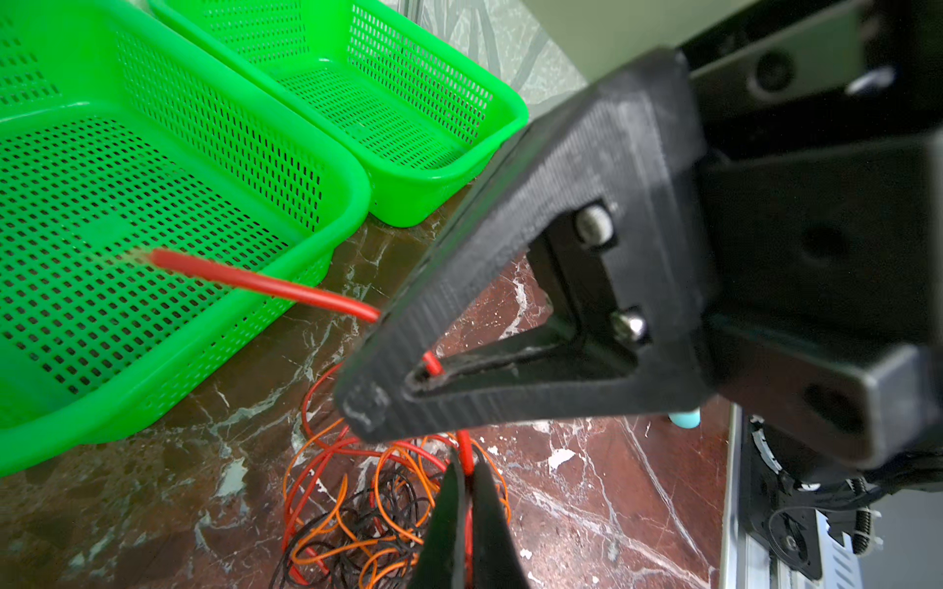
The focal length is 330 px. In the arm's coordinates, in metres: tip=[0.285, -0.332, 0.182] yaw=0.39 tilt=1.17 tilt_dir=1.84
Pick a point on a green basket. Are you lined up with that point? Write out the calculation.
Green basket: at (149, 152)
Spot straight below the gripper: (399, 540)
Gap right in the picture ≈ -0.284 m
Gap up in the picture ≈ 0.292 m
Picture right, in the arm's axes = (cos(yaw), sin(yaw)) = (cos(0.39), sin(0.39)) = (0.925, 0.380)
Picture up, in the arm's axes = (-sin(yaw), cos(yaw)) = (-0.380, 0.925)
Move = gap right × picture right + gap up × picture up = -0.284 × (0.925, 0.380) + 0.292 × (-0.380, 0.925) = (-0.374, 0.162) m
Goal = tip + move = (0.285, -0.332) + (-0.374, 0.162) = (-0.089, -0.170) m
Distance to move = √((-0.374)² + 0.162²) = 0.408 m
Lined up (within 0.02 m)? 0.408 ≥ 0.02, so no
